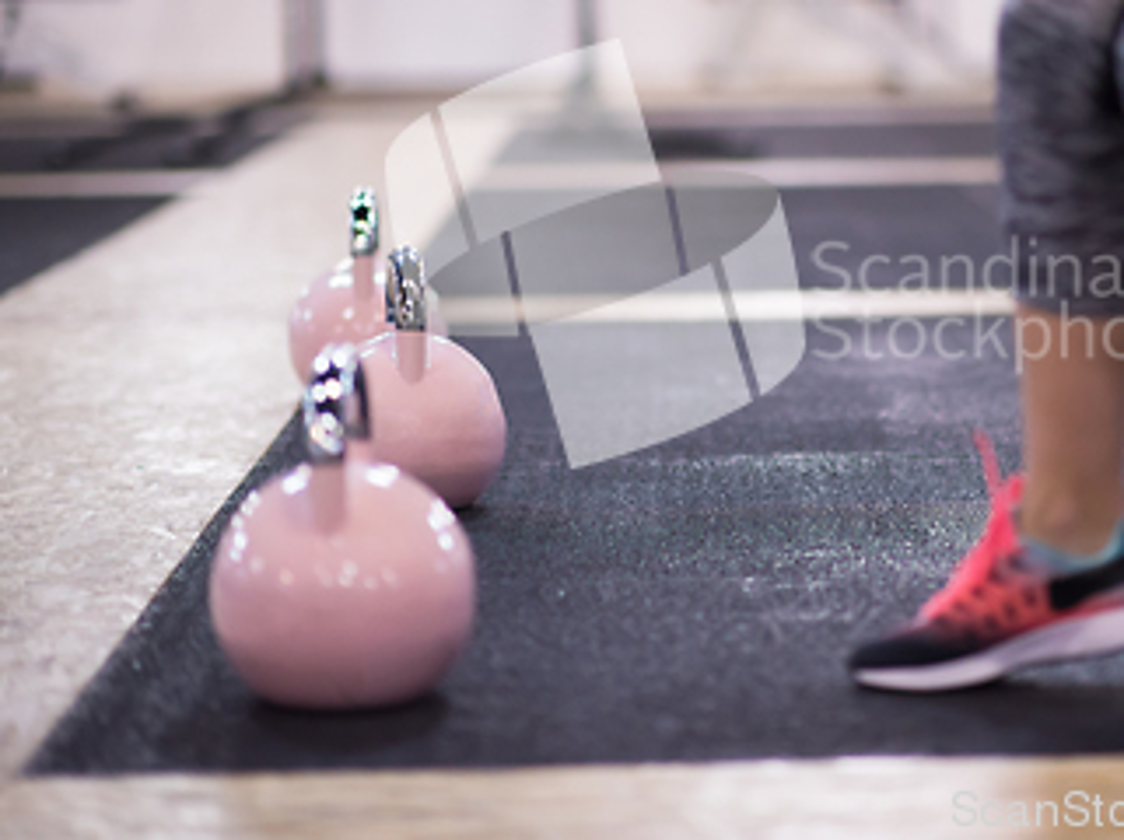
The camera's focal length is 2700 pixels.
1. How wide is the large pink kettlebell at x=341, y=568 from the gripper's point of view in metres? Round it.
0.2
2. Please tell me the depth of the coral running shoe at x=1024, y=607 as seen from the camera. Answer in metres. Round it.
2.1
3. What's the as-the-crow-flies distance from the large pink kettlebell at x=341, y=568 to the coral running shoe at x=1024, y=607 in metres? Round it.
0.5
